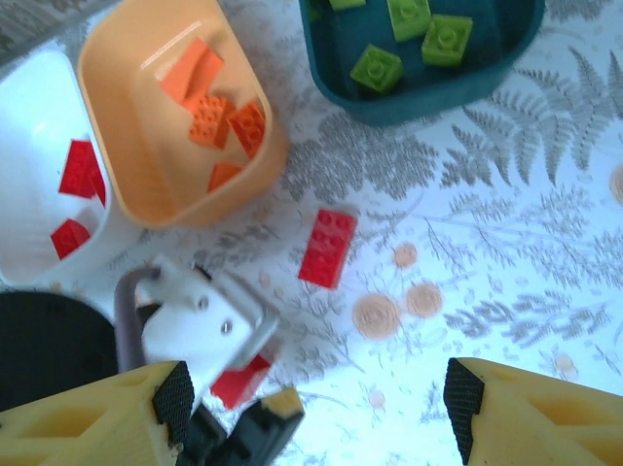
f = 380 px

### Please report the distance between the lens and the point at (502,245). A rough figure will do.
29 centimetres

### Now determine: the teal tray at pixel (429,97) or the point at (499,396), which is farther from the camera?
the teal tray at pixel (429,97)

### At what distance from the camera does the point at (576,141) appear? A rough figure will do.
29 centimetres

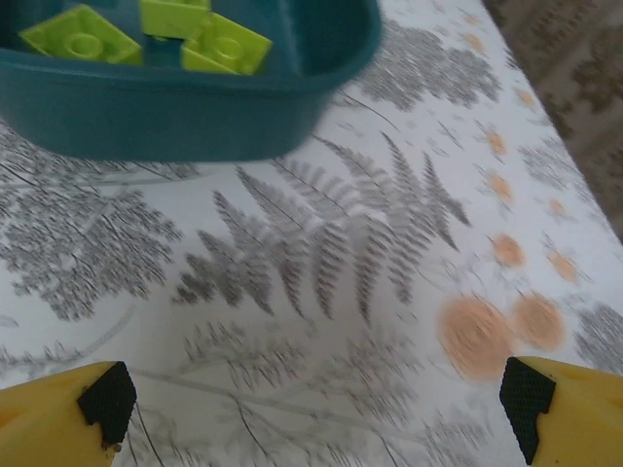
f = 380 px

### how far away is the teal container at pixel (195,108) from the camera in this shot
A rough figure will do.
13 centimetres

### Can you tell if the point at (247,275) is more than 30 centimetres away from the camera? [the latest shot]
no

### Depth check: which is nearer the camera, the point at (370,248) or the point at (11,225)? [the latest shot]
the point at (11,225)

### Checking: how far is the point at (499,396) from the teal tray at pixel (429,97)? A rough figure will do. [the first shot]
25 centimetres

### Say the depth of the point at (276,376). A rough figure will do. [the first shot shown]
34 centimetres

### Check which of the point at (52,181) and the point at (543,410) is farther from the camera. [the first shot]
the point at (52,181)

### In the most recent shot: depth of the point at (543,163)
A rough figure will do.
25 centimetres

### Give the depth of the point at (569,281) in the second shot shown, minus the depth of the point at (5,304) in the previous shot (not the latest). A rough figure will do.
8 centimetres

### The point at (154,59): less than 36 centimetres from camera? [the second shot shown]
yes

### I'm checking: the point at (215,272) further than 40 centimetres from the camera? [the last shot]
no

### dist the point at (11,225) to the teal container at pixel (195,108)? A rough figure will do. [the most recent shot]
9 centimetres

